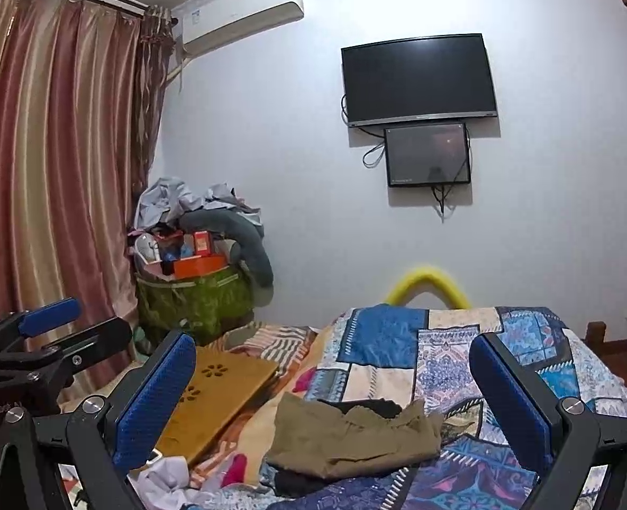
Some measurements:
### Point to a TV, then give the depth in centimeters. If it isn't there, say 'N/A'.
<417, 79>, 134 centimetres

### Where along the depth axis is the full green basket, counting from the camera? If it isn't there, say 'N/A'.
around 157 centimetres

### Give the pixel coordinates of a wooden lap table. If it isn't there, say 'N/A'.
<218, 396>

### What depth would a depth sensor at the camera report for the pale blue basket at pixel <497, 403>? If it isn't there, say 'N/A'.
N/A

